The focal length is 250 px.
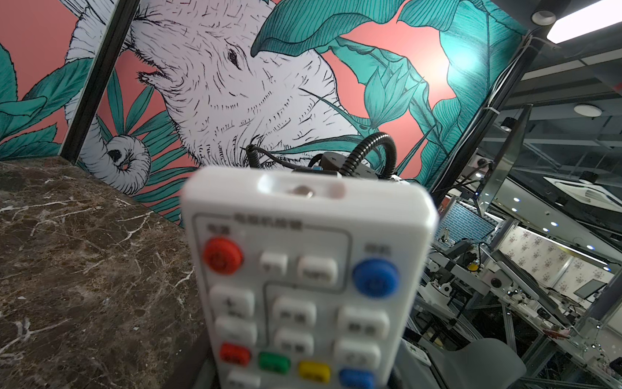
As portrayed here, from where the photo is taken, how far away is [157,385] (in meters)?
0.36

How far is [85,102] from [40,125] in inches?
4.83

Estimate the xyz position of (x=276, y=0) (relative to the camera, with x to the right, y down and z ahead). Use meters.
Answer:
(-0.096, -0.498, 0.642)

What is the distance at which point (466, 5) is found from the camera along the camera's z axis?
0.65 meters

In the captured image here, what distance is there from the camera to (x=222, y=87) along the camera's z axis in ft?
2.27

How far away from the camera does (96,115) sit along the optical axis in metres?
0.70

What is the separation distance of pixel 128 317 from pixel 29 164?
48.1cm

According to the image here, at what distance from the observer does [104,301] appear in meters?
0.40

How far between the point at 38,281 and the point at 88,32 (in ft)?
1.93

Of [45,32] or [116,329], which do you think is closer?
[116,329]

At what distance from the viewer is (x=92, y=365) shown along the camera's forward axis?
0.33 m

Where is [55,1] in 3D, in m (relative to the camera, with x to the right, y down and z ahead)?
(-0.572, -0.403, 0.488)

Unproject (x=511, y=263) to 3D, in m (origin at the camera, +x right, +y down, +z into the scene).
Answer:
(0.477, 0.152, 0.636)

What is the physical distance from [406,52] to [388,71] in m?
0.06

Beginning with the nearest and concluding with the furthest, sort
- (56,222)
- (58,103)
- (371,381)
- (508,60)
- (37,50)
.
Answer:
(371,381) → (56,222) → (37,50) → (58,103) → (508,60)

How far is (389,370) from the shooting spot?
0.07 metres

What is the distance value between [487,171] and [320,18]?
0.56 metres

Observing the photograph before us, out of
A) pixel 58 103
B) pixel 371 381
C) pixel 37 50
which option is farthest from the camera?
pixel 58 103

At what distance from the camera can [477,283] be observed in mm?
737

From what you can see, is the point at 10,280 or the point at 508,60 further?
the point at 508,60

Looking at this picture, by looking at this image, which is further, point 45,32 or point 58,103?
point 58,103

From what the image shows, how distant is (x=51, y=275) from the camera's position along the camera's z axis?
15.23 inches

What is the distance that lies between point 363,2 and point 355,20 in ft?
0.14
